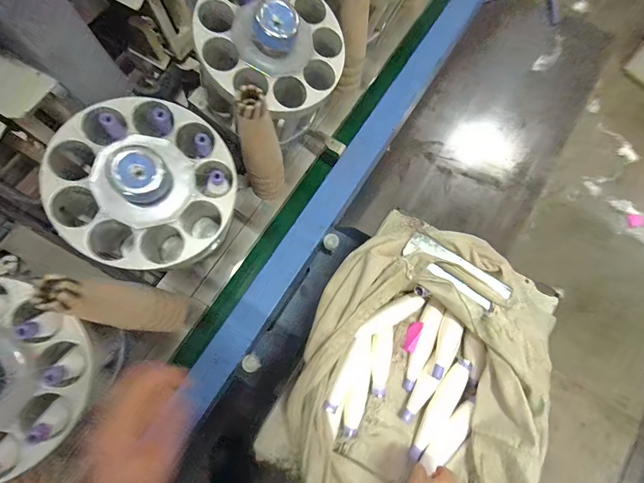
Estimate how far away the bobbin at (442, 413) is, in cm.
61.6
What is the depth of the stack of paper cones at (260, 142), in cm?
55.2
